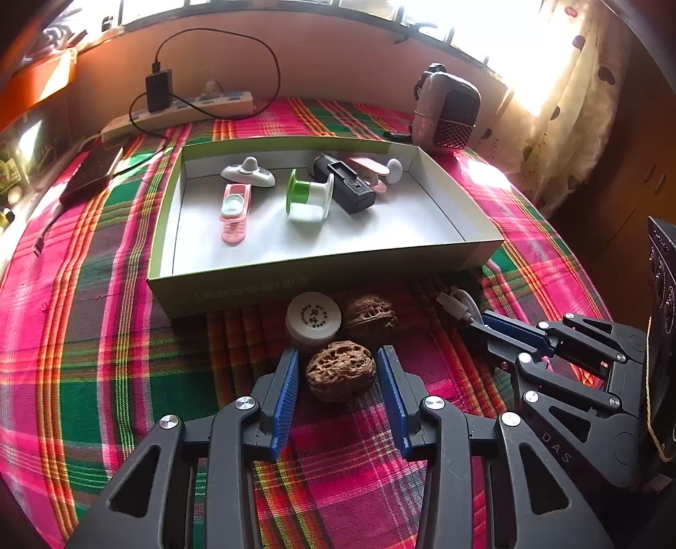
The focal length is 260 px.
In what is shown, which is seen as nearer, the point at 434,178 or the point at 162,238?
the point at 162,238

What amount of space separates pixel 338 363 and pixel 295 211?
12.8 cm

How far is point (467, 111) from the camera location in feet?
0.942

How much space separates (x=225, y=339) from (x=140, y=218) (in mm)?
134

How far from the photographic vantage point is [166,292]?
0.340ft

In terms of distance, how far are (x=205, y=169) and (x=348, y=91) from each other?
1.357 ft

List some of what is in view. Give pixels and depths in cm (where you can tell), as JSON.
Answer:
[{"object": "open cardboard box", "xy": [325, 270], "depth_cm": 13.2}, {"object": "power strip", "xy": [181, 112], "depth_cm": 26.5}, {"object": "white round lid", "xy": [312, 319], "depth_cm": 12.2}, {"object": "dark phone", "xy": [90, 173]}, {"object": "black case", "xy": [347, 184], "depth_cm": 19.4}, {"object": "green spool", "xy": [309, 197], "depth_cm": 17.4}]

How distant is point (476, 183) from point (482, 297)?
8.94 inches

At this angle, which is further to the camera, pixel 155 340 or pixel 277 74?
pixel 277 74

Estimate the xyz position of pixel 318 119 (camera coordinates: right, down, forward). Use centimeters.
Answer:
(-3.0, -26.0, 34.3)

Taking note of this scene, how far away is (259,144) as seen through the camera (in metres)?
0.194

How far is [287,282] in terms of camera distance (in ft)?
0.424

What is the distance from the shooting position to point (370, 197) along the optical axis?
0.198m

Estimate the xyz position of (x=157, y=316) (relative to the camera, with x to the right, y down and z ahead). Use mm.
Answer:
(-103, 17, 122)

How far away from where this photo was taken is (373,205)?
0.209 m

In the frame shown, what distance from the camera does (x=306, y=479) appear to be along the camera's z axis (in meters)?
0.094

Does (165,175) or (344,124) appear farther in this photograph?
(344,124)

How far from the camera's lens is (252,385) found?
11.5 centimetres
